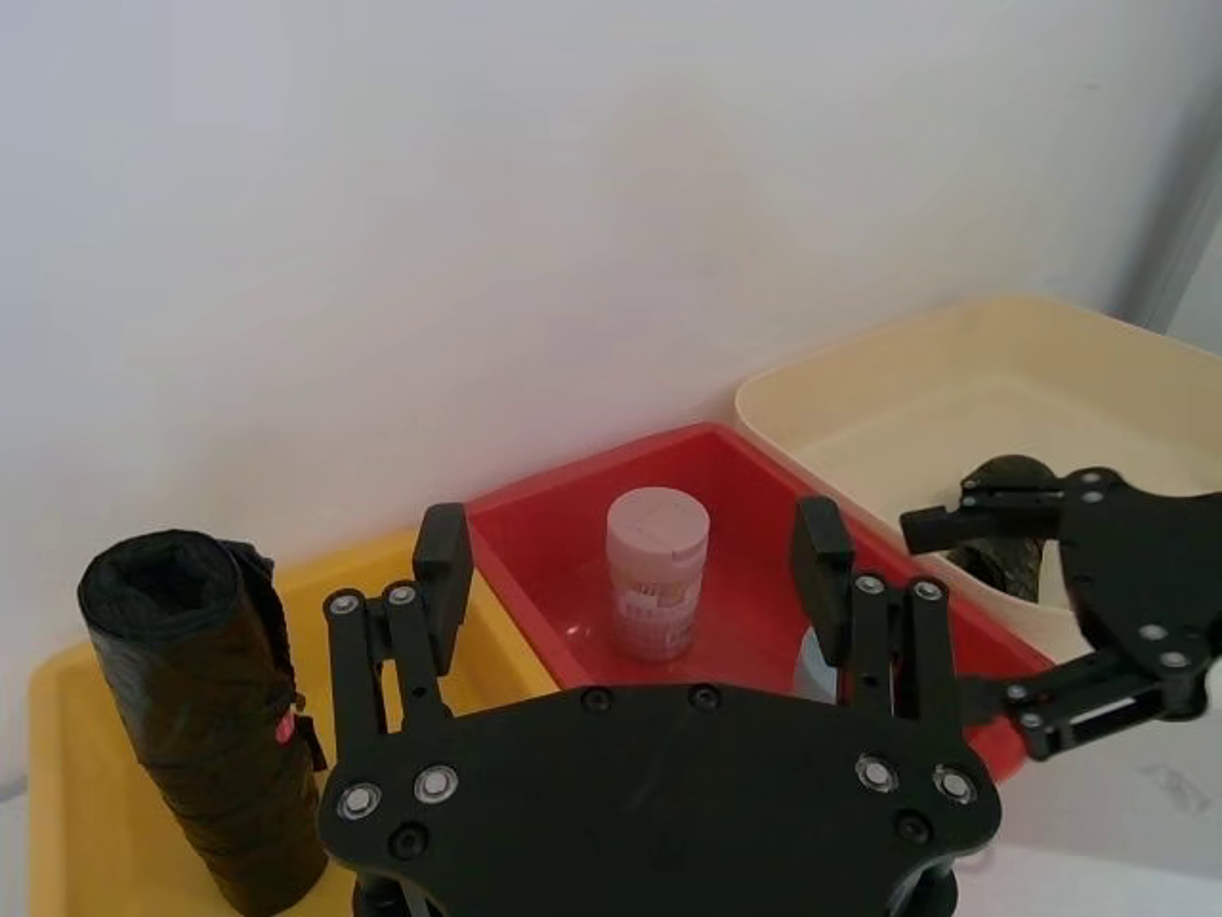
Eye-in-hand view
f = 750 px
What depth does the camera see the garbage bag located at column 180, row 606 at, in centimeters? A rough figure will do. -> Approx. 21 cm.
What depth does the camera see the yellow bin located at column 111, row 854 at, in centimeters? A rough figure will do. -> Approx. 28 cm.
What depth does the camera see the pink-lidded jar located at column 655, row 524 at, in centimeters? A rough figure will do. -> Approx. 36 cm.
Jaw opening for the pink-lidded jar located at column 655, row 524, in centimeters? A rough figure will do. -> Approx. 4 cm.
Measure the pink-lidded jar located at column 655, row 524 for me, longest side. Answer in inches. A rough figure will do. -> Approx. 4 in.
